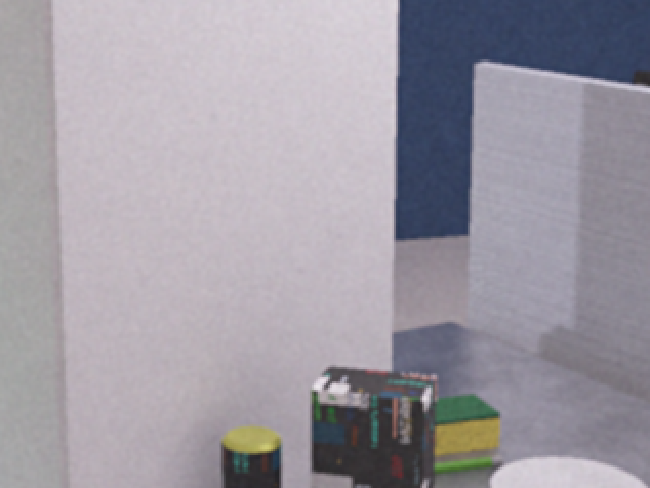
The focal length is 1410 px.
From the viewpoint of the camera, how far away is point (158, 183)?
1.161 meters

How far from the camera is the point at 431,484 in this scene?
129.0 cm

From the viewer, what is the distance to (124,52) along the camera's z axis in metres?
1.099

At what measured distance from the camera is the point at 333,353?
4.742 ft

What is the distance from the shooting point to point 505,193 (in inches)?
76.16

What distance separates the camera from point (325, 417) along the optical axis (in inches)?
49.01

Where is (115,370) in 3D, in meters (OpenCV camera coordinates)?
(-0.171, 0.103, 1.147)

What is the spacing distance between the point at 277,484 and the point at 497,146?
0.822 m

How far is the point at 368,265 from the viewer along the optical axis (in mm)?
1481

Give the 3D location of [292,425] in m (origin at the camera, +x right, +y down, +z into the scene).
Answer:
(-0.033, 0.178, 1.396)

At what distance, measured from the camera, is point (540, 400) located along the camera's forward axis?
5.622 feet

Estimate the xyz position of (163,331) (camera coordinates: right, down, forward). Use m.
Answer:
(-0.137, 0.074, 1.194)

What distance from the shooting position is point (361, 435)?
1.241 metres
